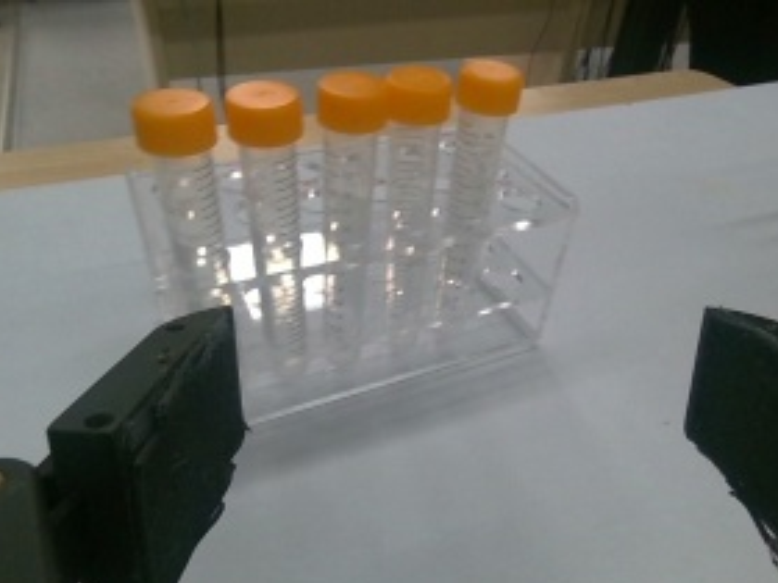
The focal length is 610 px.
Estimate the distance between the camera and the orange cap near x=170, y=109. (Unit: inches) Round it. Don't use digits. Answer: six inches
